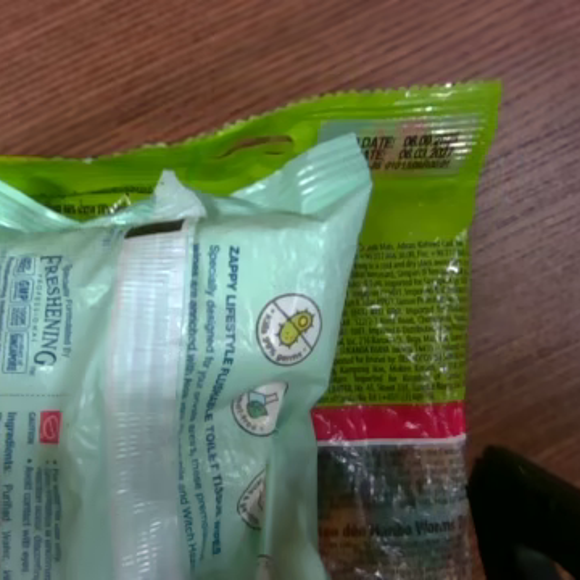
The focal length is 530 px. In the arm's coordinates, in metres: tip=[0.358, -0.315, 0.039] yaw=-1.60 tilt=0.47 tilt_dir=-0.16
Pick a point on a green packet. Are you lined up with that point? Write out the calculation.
Green packet: pixel (387, 418)
Going straight down, the gripper lands at: (208, 476)
Gap right in the picture ~ 0.043 m
Gap up in the picture ~ 0.005 m
Picture right, in the arm's axes = (cos(yaw), sin(yaw)) = (cos(-1.60), sin(-1.60)) = (-0.029, -1.000)
Picture up, in the arm's axes = (-sin(yaw), cos(yaw)) = (1.000, -0.029)
Move = gap right * picture right + gap up * picture up = 0.043 * (-0.029, -1.000) + 0.005 * (1.000, -0.029) = (0.004, -0.043) m
Goal = tip + move = (0.358, -0.315) + (0.004, -0.043) = (0.362, -0.358) m
Length of the move = sqrt(0.004**2 + (-0.043)**2) = 0.043 m
Lined up (within 0.02 m)? 0.043 >= 0.02, so no
